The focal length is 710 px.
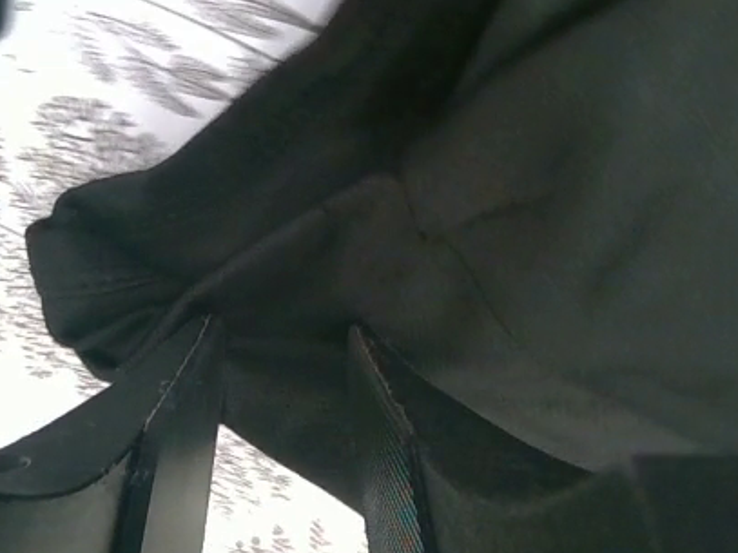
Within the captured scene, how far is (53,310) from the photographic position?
157 millimetres

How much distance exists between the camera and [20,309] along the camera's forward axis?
166 millimetres

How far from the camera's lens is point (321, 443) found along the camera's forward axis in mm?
168

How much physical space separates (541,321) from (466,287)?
1.6 cm

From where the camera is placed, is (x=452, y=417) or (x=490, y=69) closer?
(x=452, y=417)

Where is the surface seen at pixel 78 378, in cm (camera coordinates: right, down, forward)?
(-7.3, 2.6, 17.3)

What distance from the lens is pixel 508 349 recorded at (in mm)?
151

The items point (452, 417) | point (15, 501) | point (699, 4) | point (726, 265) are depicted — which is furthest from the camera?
point (726, 265)

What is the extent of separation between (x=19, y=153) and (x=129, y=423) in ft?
0.280

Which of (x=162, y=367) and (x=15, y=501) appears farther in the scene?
(x=162, y=367)

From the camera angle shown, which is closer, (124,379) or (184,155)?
(124,379)

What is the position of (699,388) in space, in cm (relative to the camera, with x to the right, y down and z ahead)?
(6.6, 2.3, 15.2)

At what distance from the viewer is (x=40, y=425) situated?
184 millimetres

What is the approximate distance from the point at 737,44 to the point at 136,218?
11.4 centimetres

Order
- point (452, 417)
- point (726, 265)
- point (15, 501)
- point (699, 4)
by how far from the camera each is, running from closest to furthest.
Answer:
point (15, 501), point (452, 417), point (699, 4), point (726, 265)

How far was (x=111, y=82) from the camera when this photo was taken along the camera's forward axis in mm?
134

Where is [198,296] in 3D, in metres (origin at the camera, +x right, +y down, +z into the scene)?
(-0.037, 0.004, 0.152)

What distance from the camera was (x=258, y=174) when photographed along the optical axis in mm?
140

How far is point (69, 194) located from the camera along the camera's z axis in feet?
0.482

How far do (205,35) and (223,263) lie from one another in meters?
0.048

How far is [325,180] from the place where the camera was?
0.141 m

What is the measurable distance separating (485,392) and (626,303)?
0.034m
